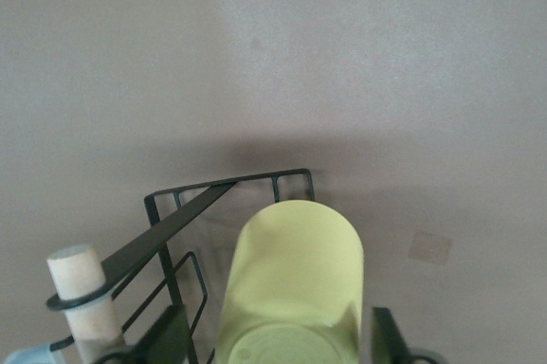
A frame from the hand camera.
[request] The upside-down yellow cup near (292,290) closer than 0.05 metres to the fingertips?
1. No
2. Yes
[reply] 2.
